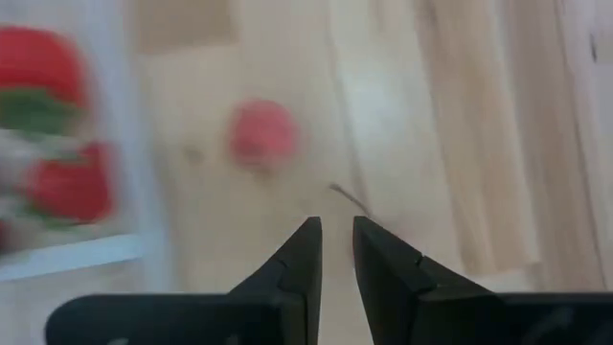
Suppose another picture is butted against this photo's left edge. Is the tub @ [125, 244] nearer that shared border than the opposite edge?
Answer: yes
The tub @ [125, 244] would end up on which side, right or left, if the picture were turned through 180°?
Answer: right
